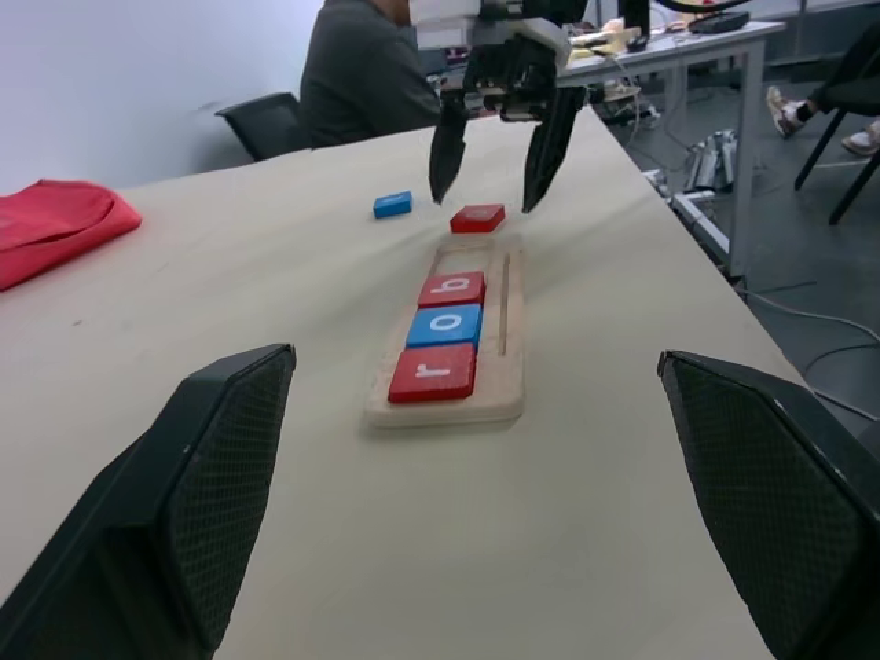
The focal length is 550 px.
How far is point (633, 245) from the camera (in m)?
0.303
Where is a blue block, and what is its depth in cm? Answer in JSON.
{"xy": [442, 326], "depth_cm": 24.5}
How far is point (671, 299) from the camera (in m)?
0.250
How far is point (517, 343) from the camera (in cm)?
23.1
